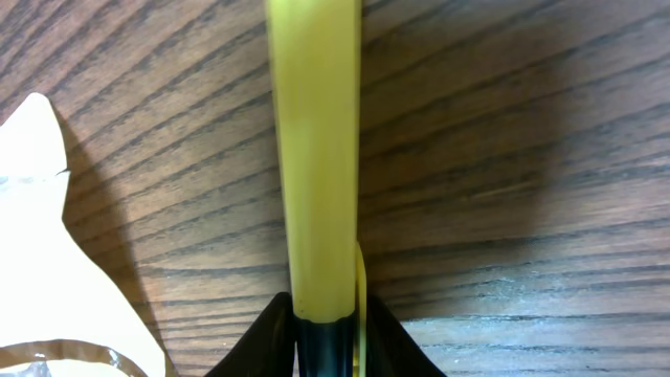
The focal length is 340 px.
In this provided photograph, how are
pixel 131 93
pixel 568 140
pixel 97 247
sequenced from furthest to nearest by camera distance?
pixel 97 247, pixel 131 93, pixel 568 140

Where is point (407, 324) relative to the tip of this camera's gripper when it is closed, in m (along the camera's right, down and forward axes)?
(0.022, 0.004, 0.000)

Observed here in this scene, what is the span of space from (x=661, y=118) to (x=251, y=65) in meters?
0.085

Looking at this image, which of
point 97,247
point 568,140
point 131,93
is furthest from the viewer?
point 97,247

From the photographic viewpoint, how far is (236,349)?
6.3 cm

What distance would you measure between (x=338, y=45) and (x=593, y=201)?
0.063 metres

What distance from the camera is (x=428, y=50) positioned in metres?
0.070

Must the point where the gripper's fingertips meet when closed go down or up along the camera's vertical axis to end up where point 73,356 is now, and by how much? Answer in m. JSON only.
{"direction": "down", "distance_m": 0.021}

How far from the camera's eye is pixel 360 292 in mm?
87

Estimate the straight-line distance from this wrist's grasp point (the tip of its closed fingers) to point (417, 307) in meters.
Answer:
0.024

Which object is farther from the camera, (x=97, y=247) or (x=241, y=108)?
(x=97, y=247)

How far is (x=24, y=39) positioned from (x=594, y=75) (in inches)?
5.64

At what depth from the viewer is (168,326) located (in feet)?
0.410

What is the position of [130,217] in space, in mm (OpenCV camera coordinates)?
(-66, 10, 110)

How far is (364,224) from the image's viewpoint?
3.46 inches

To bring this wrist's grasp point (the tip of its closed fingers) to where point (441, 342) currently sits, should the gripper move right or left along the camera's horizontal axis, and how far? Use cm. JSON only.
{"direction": "right", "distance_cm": 3.1}

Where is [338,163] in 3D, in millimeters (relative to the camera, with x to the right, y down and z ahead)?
(1, -5, 74)

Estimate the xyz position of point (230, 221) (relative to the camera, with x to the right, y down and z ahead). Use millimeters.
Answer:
(-30, 10, 99)

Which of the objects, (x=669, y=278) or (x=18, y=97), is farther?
(x=18, y=97)

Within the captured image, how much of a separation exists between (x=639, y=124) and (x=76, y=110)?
14.0 cm

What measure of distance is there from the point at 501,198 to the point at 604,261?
0.087 ft

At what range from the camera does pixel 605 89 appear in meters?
0.064

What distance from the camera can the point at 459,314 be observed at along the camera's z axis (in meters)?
0.090

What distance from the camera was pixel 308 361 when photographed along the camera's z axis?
0.087m

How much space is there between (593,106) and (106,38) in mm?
116

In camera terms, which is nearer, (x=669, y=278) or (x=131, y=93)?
(x=669, y=278)

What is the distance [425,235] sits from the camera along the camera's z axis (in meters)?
0.084
